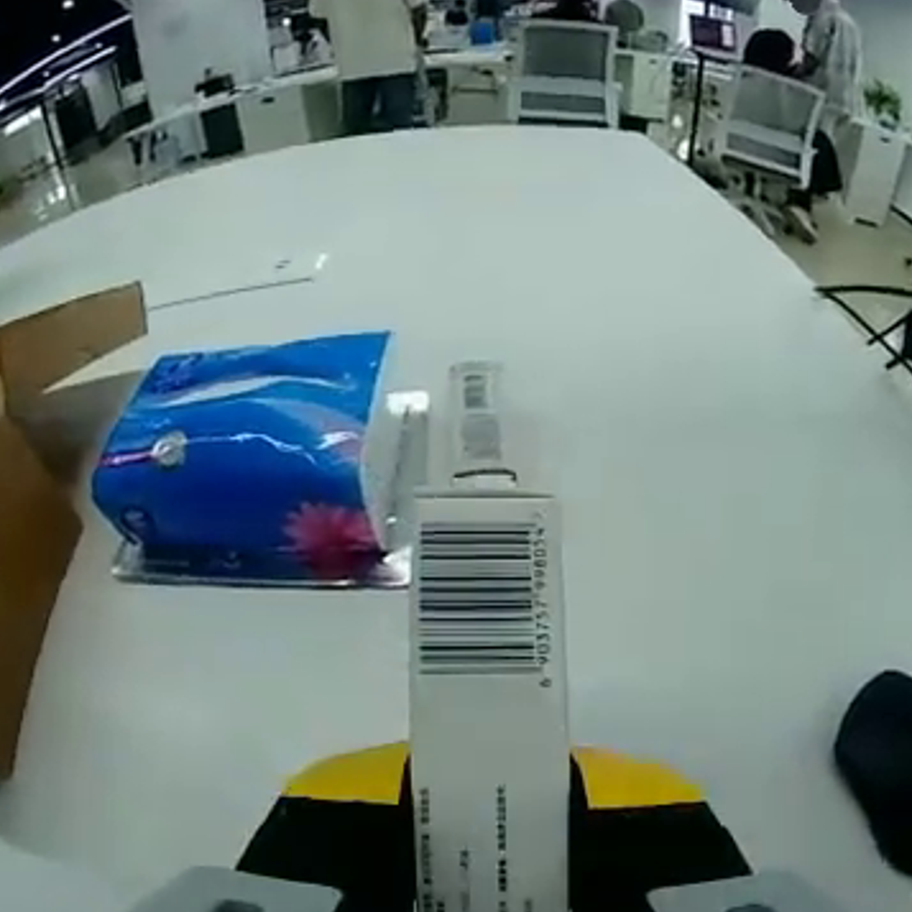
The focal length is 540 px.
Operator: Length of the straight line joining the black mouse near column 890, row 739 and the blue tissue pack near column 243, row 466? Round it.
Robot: 0.28 meters
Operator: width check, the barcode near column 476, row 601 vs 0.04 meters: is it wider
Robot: no
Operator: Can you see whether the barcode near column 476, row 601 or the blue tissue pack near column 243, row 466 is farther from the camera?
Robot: the blue tissue pack
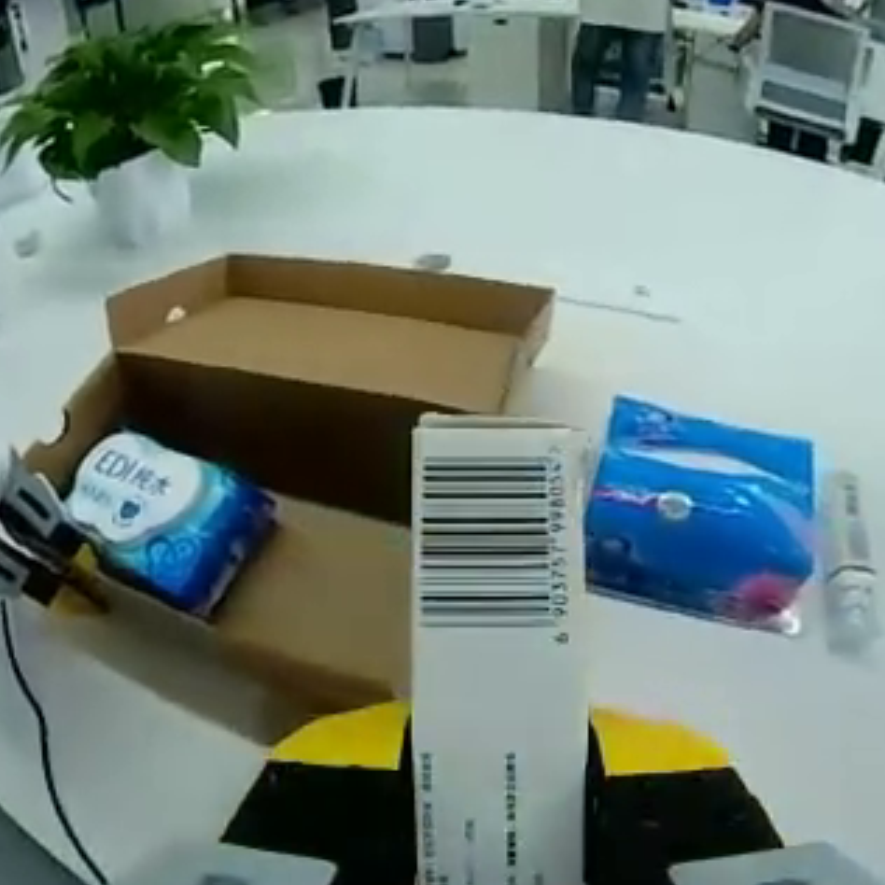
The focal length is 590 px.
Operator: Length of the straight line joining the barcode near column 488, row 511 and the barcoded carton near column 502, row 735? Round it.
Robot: 0.04 meters
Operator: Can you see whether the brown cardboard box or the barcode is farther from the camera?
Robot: the brown cardboard box
